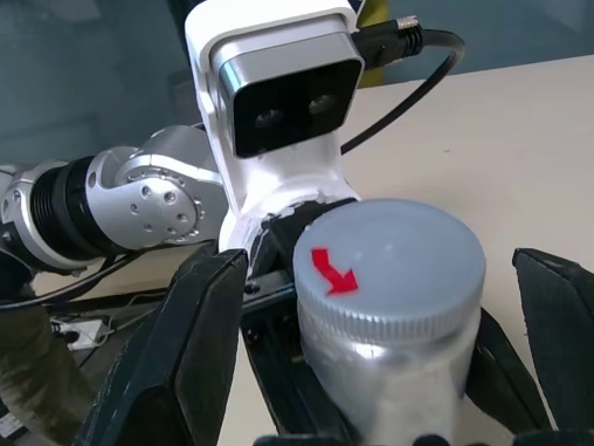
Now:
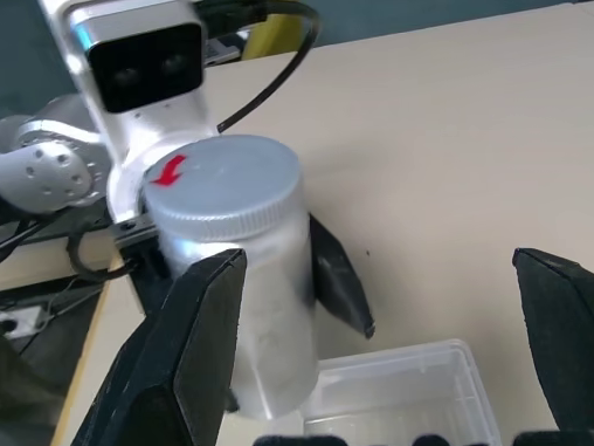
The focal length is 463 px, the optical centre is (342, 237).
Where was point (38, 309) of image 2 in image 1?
[99, 323]
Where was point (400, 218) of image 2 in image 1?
[505, 270]
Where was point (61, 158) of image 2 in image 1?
[167, 195]
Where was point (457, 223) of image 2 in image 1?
hidden
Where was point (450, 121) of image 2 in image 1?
[551, 163]
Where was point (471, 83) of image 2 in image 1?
[570, 124]
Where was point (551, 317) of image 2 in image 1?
on the gripper
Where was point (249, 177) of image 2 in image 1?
[422, 242]
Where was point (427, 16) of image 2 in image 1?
[502, 52]
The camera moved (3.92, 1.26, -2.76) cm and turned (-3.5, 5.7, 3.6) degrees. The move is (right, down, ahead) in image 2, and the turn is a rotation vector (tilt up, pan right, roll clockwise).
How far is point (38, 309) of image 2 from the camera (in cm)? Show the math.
Match in image 1: (99, 323)
Lens distortion: small
Without the rotation = (99, 323) rotated by (3.5, -5.7, -3.6) degrees = (45, 315)
Parallax in x = 45 - 38 = 7 px, too small to triangulate
Depth by eye: about 125.3 cm
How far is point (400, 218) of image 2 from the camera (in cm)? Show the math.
Match in image 1: (505, 270)
Lens distortion: small
Without the rotation = (505, 270) rotated by (3.5, -5.7, -3.6) degrees = (455, 233)
Parallax in x = 455 - 400 = 55 px
Pixels from centre = 455 - 342 = 113 px
Depth = (focal length * move right - pixels from centre * move ahead) / parallax = (463 * 3.92 - 113 * (-2.76)) / 55 = (1814.96 - (-311.88)) / 55 = 2126.84 / 55 = 38.7 cm
